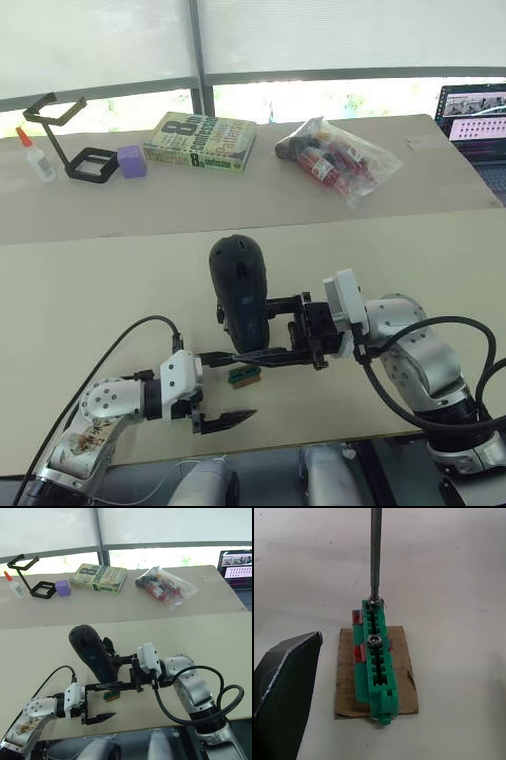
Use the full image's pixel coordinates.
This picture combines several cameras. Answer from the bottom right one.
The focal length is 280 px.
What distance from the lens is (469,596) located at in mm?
133

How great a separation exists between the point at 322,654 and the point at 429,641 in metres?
0.044

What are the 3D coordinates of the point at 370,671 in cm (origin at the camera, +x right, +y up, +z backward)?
(-0.3, -1.2, -8.8)

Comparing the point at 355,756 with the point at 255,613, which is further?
the point at 255,613

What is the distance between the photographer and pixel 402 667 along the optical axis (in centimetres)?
10.3

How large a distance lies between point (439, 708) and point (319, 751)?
0.134ft

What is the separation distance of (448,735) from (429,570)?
0.292 feet

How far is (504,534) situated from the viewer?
178 millimetres

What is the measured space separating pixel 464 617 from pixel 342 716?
0.068 m

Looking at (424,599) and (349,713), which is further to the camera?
(424,599)

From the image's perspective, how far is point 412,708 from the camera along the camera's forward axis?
0.093 m

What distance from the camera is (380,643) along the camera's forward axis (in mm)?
92

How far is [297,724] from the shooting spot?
0.259 ft

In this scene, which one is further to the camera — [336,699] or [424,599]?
[424,599]

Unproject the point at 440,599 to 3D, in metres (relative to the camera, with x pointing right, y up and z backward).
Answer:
(0.028, 0.017, -0.131)

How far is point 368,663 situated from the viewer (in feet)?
0.295

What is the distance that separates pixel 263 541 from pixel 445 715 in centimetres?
14.5

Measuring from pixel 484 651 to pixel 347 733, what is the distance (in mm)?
61

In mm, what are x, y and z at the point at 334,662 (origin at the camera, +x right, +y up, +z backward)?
(-18, -11, -108)

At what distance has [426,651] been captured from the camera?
0.361 feet

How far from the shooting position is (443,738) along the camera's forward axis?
3.44 inches
